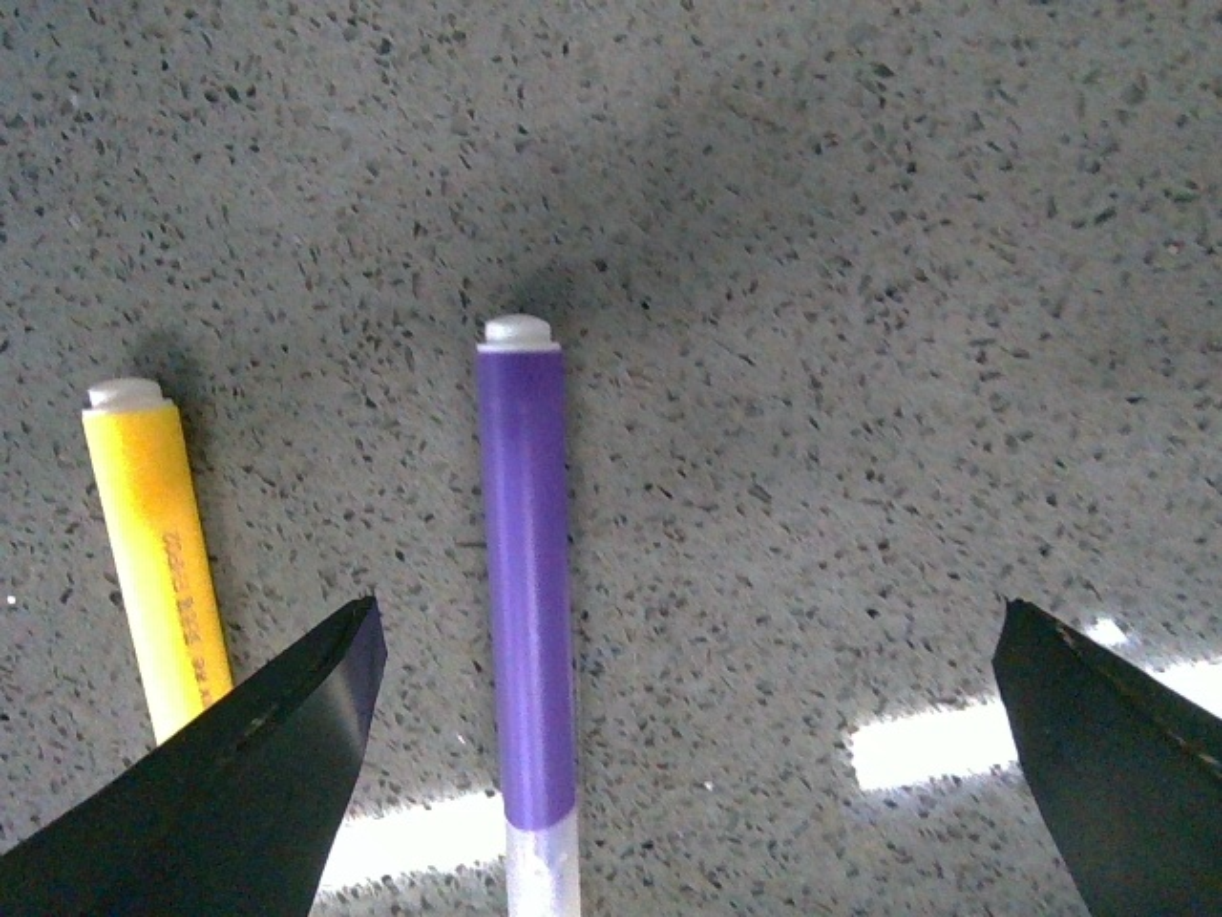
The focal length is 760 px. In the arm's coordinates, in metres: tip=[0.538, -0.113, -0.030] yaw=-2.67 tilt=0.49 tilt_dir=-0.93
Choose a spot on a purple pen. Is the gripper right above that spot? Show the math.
Purple pen: pixel (520, 362)
Spot straight below the gripper: (674, 569)
Gap right in the image ≈ -0.027 m
Gap up in the image ≈ 0.037 m
Image right, in the arm's axes = (cos(yaw), sin(yaw)) = (cos(-2.67), sin(-2.67)) = (-0.891, -0.454)
Image up, in the arm's axes = (-sin(yaw), cos(yaw)) = (0.454, -0.891)
Move = gap right × image right + gap up × image up = -0.027 × (-0.891, -0.454) + 0.037 × (0.454, -0.891) = (0.041, -0.021) m
New position = tip + move = (0.538, -0.113) + (0.041, -0.021) = (0.579, -0.134) m
Length of the move = √(0.041² + (-0.021)²) = 0.046 m
Lined up (within 0.02 m)? 0.046 ≥ 0.02, so no
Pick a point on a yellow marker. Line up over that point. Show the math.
Yellow marker: pixel (134, 428)
Spot straight below the gripper: (674, 569)
Gap right in the image ≈ -0.100 m
Gap up in the image ≈ 0.025 m
Image right, in the arm's axes = (cos(yaw), sin(yaw)) = (cos(-2.67), sin(-2.67)) = (-0.891, -0.454)
Image up, in the arm's axes = (-sin(yaw), cos(yaw)) = (0.454, -0.891)
Move = gap right × image right + gap up × image up = -0.100 × (-0.891, -0.454) + 0.025 × (0.454, -0.891) = (0.100, 0.023) m
New position = tip + move = (0.538, -0.113) + (0.100, 0.023) = (0.638, -0.090) m
Length of the move = √(0.100² + 0.023²) = 0.103 m
Already lined up (within 0.02 m)? 0.103 ≥ 0.02, so no
